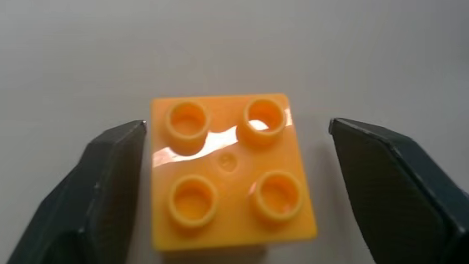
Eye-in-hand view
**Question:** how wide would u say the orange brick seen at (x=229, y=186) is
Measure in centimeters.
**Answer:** 3.6

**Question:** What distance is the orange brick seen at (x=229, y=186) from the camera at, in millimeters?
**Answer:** 76

